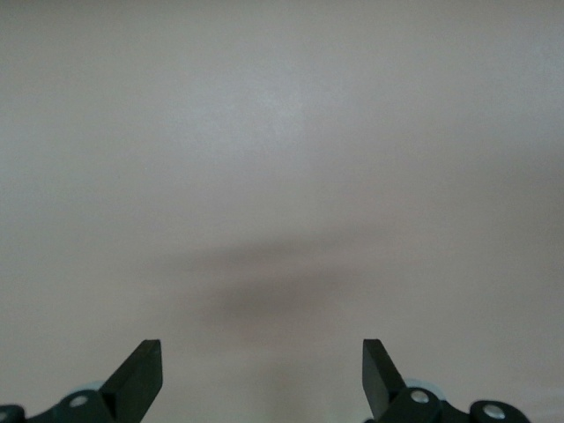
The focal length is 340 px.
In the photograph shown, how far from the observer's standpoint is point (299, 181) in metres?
0.578

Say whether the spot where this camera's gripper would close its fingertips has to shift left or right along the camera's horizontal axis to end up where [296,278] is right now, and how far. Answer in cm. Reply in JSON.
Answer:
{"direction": "right", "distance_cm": 3.1}

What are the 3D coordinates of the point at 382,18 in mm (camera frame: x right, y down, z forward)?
(157, -315, 543)

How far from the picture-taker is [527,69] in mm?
567

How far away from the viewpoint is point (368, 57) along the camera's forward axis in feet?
1.808

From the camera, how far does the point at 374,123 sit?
0.569 metres

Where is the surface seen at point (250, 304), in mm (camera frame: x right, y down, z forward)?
(-61, 158, 607)

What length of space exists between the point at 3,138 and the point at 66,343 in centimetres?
36.0

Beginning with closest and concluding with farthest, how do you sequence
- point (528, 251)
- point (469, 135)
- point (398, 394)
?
point (398, 394)
point (469, 135)
point (528, 251)

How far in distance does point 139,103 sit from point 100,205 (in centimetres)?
18.1

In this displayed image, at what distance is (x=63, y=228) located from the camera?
570mm

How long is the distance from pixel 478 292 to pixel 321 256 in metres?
0.301

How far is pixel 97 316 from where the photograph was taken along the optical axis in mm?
596

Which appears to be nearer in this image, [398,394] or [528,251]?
[398,394]

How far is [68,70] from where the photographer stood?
0.531 meters

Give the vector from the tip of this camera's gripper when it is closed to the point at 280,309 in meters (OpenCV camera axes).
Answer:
(0.003, 0.107, 0.447)

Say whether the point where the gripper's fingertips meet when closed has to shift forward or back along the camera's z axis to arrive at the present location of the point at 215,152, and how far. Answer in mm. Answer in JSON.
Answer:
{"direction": "forward", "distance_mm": 399}

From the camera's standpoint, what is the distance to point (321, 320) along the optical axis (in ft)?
2.029

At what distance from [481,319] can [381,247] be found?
0.798 feet

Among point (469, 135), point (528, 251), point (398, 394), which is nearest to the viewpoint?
point (398, 394)

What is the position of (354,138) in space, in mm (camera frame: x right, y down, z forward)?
(117, -128, 571)

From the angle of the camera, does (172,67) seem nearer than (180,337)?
Yes

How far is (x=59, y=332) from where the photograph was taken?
0.596 m

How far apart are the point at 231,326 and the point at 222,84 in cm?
41.5

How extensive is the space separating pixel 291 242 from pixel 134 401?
0.474 metres

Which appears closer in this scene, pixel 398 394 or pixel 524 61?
pixel 398 394

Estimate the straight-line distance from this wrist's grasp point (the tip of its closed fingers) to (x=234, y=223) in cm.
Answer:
42.8
